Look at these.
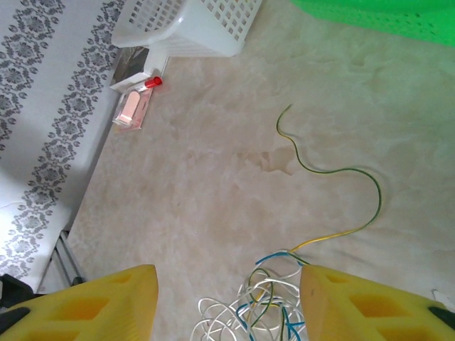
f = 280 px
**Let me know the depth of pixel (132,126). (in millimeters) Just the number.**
552

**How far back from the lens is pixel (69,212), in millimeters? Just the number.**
694

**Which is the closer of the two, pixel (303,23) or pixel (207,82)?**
pixel (303,23)

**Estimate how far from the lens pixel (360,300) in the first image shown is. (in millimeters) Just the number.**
71

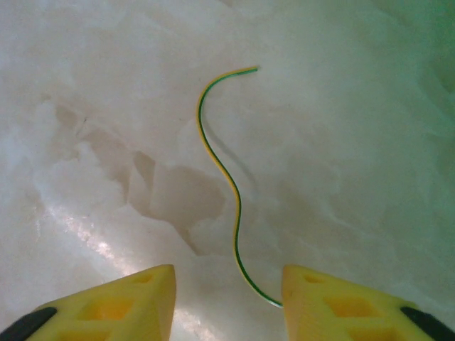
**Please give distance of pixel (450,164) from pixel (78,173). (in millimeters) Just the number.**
140

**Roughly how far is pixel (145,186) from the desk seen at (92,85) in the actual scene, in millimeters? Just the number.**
44

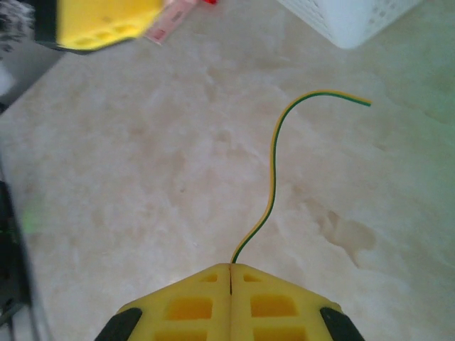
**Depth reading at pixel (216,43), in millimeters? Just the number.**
344

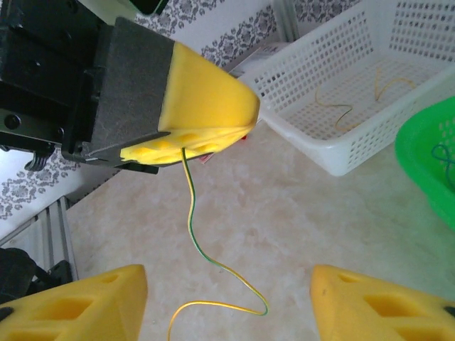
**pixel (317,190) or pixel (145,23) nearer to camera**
pixel (317,190)

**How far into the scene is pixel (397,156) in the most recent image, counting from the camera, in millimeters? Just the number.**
277

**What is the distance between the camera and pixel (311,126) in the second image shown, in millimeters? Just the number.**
103

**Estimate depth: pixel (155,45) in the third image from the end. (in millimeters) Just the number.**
106

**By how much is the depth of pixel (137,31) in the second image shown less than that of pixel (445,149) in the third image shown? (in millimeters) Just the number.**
100

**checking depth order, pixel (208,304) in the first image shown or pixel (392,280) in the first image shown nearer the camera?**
pixel (392,280) in the first image shown

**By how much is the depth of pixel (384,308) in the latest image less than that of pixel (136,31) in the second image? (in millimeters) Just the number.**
34

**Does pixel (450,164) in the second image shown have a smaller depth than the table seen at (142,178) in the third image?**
yes

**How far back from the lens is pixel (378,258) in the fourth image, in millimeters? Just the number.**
308

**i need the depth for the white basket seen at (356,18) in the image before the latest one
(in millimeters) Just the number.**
216

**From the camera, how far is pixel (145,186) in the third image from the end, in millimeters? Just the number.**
108

